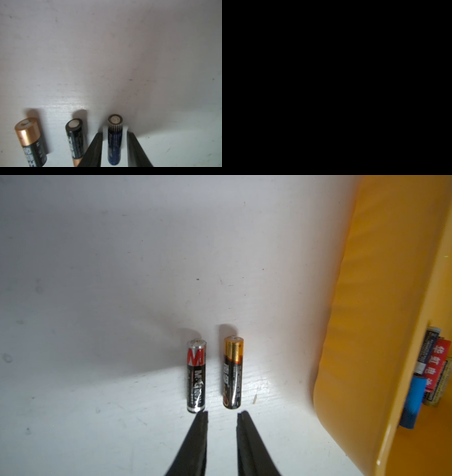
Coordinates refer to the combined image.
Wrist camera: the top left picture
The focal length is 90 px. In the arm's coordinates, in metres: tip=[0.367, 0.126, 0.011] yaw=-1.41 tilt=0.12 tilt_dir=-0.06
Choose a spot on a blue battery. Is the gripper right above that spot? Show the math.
Blue battery: at (114, 146)
Spot straight below the gripper: (113, 137)
Gap right in the picture ≈ 0.000 m
Gap up in the picture ≈ 0.006 m (as if seen from straight overhead; perspective puts the point's pixel below the landing spot)
Picture right, in the arm's axes = (cos(yaw), sin(yaw)) = (cos(-1.41), sin(-1.41)) = (0.160, -0.987)
Picture up, in the arm's axes = (-sin(yaw), cos(yaw)) = (0.987, 0.160)
Move = gap right × picture right + gap up × picture up = 0.000 × (0.160, -0.987) + 0.006 × (0.987, 0.160) = (0.006, 0.001) m
Target = tip + move = (0.367, 0.126) + (0.006, 0.001) = (0.373, 0.127) m
Distance to move = √(0.006² + 0.001²) = 0.006 m
Lined up (within 0.02 m)? 0.006 < 0.02, so yes
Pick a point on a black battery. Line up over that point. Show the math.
Black battery: at (75, 138)
Spot straight below the gripper: (113, 137)
Gap right in the picture ≈ -0.032 m
Gap up in the picture ≈ 0.014 m
Picture right, in the arm's axes = (cos(yaw), sin(yaw)) = (cos(-1.41), sin(-1.41)) = (0.160, -0.987)
Picture up, in the arm's axes = (-sin(yaw), cos(yaw)) = (0.987, 0.160)
Move = gap right × picture right + gap up × picture up = -0.032 × (0.160, -0.987) + 0.014 × (0.987, 0.160) = (0.009, 0.034) m
Target = tip + move = (0.367, 0.126) + (0.009, 0.034) = (0.376, 0.160) m
Distance to move = √(0.009² + 0.034²) = 0.035 m
Already lined up (within 0.02 m)? 0.035 ≥ 0.02, so no
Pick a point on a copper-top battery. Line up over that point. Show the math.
Copper-top battery: at (29, 140)
Spot straight below the gripper: (113, 137)
Gap right in the picture ≈ -0.070 m
Gap up in the picture ≈ 0.012 m (as if seen from straight overhead; perspective puts the point's pixel below the landing spot)
Picture right, in the arm's axes = (cos(yaw), sin(yaw)) = (cos(-1.41), sin(-1.41)) = (0.160, -0.987)
Picture up, in the arm's axes = (-sin(yaw), cos(yaw)) = (0.987, 0.160)
Move = gap right × picture right + gap up × picture up = -0.070 × (0.160, -0.987) + 0.012 × (0.987, 0.160) = (0.001, 0.071) m
Target = tip + move = (0.367, 0.126) + (0.001, 0.071) = (0.368, 0.197) m
Distance to move = √(0.001² + 0.071²) = 0.071 m
Already lined up (within 0.02 m)? 0.071 ≥ 0.02, so no
